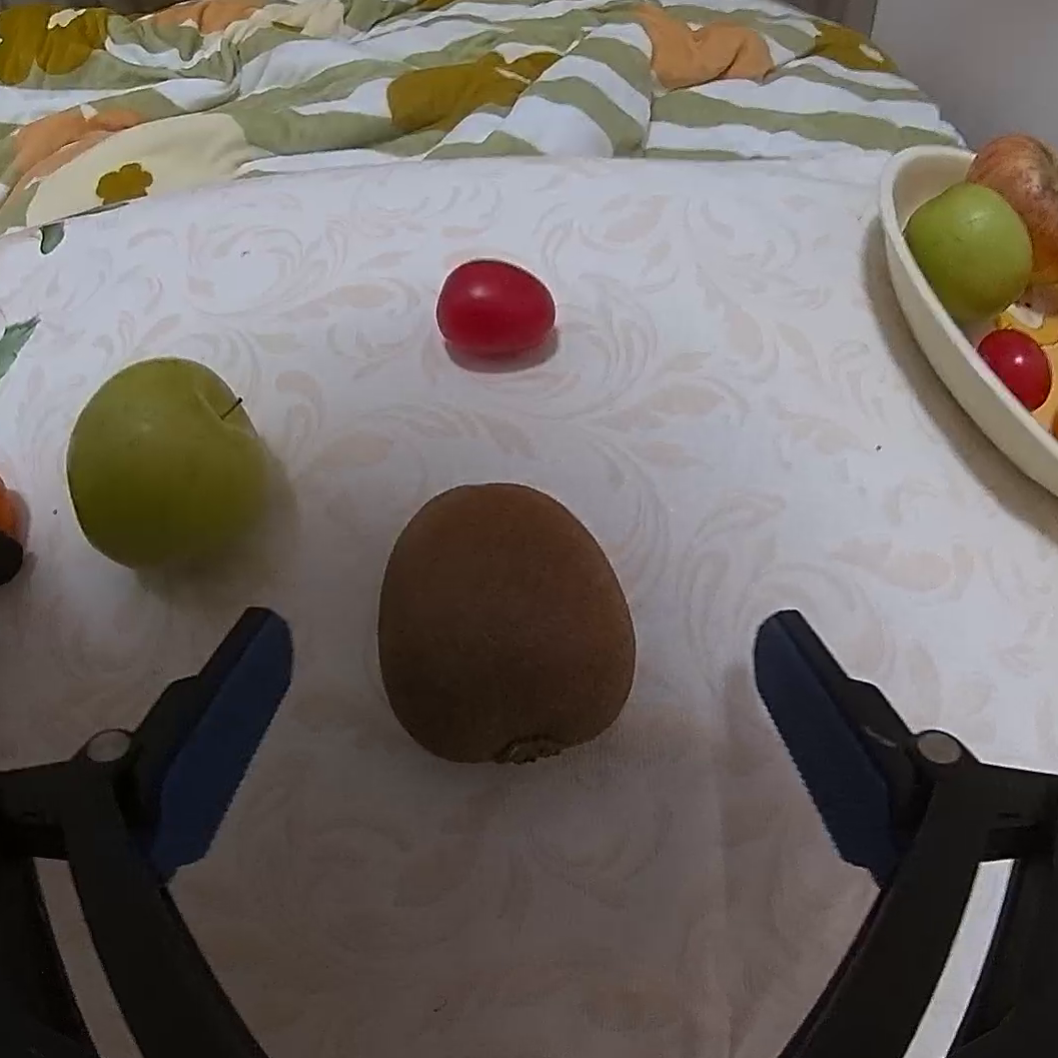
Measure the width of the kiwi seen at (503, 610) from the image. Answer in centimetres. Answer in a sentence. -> For the kiwi seen at (503, 610), the width is 5.0 centimetres.
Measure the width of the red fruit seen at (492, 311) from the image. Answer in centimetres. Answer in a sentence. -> For the red fruit seen at (492, 311), the width is 3.5 centimetres.
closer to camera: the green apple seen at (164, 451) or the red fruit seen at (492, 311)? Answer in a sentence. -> Between the green apple seen at (164, 451) and the red fruit seen at (492, 311), the one closer to the camera is the green apple.
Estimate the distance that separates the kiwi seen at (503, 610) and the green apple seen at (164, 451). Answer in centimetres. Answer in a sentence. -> The straight-line distance between the kiwi seen at (503, 610) and the green apple seen at (164, 451) is 8.2 centimetres.
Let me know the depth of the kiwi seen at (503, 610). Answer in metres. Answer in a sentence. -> The kiwi seen at (503, 610) lies at roughly 0.111 metres from the camera.
